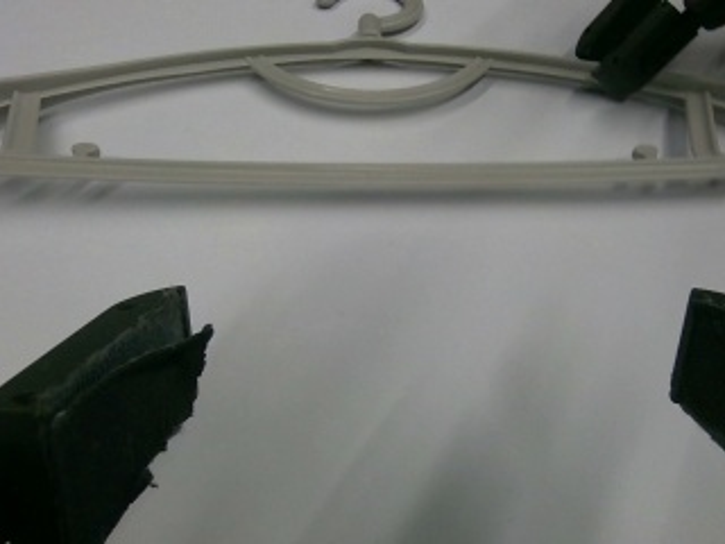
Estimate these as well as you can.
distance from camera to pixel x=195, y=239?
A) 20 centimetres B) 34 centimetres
A
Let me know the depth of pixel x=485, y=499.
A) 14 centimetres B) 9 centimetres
A
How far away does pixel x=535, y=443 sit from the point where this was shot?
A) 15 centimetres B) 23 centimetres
A
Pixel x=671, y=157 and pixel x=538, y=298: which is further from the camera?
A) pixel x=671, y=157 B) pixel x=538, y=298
A
